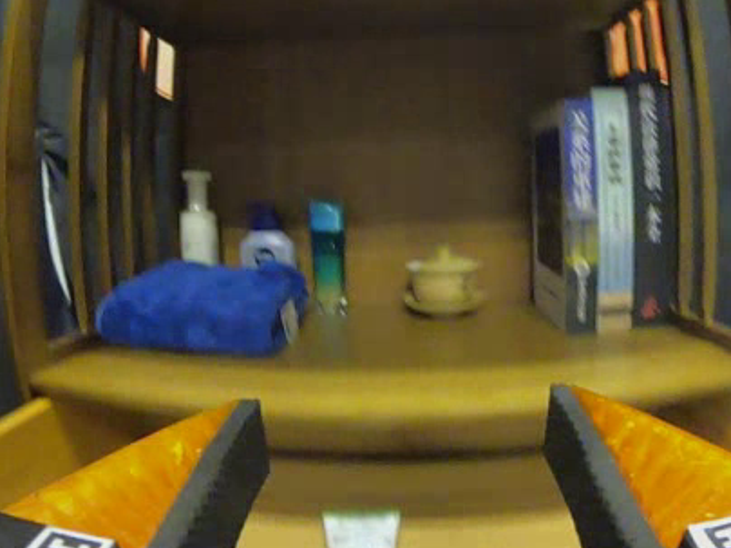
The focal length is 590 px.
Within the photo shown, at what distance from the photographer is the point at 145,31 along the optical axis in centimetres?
63.4

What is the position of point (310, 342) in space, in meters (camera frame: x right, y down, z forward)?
(-0.056, 0.082, 0.602)

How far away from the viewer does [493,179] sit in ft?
2.385

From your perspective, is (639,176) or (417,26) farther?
(417,26)

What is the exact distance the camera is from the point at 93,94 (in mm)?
554

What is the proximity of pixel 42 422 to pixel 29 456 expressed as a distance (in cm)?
3.8

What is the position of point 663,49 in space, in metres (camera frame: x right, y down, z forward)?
(0.295, -0.243, 0.490)

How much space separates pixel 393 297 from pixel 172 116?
15.66 inches

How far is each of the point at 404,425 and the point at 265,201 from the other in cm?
45.7

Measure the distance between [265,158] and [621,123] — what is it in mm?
454

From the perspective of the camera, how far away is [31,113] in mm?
421

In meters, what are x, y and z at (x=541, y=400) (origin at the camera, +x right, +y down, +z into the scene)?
(0.124, 0.109, 0.407)

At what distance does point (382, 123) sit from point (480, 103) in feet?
0.424

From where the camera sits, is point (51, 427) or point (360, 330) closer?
point (51, 427)

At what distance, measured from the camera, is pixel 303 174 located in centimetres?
75.5

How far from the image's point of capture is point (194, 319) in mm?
535

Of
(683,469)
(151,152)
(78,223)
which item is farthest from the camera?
(151,152)

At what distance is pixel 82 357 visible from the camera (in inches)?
19.83

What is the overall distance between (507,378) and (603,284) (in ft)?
0.502

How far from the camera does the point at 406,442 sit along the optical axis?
16.13 inches

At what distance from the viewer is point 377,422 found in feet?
1.333

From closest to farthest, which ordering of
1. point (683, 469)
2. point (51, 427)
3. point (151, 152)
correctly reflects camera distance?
point (683, 469), point (51, 427), point (151, 152)

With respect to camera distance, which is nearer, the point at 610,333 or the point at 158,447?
the point at 158,447
